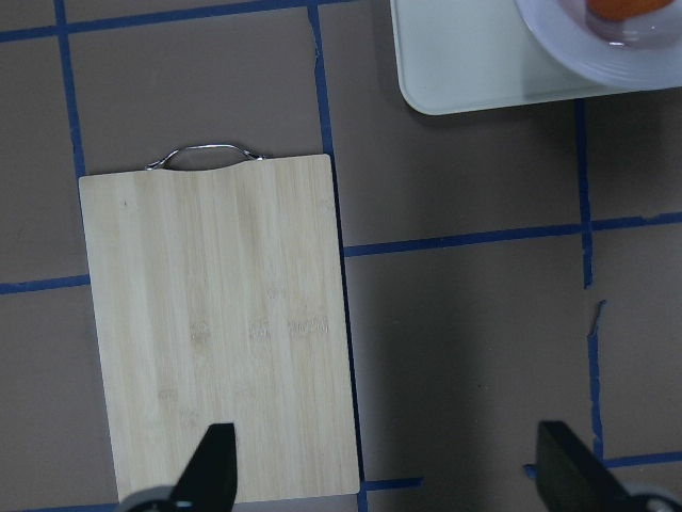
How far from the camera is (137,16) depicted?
45.8 centimetres

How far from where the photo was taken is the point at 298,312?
48.7cm

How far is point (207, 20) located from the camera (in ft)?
1.499

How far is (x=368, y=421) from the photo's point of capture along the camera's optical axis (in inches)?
20.06

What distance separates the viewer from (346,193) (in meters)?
0.479

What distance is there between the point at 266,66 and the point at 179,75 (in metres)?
0.082

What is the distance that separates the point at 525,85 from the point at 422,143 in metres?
0.106

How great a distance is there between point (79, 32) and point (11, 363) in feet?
1.098

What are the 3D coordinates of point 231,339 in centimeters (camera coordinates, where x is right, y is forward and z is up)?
(-11.6, 49.2, -8.4)

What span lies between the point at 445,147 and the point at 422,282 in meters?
0.131

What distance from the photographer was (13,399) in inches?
20.23

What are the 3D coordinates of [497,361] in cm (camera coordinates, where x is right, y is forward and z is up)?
(14.8, 50.0, -10.7)

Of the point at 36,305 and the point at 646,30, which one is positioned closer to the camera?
the point at 646,30

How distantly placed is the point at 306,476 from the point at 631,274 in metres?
0.379

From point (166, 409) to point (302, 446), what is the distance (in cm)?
14.2

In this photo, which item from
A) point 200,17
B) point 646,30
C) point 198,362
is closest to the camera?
point 646,30

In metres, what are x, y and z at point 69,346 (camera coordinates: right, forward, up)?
(-0.283, 0.504, -0.093)

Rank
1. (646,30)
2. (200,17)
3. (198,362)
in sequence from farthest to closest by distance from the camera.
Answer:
(198,362) → (200,17) → (646,30)

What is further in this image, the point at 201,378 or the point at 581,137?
the point at 201,378

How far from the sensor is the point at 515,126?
0.464 meters

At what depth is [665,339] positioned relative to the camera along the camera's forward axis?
1.613ft

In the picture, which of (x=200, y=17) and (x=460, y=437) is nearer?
(x=200, y=17)

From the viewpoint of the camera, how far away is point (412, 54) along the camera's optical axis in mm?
456
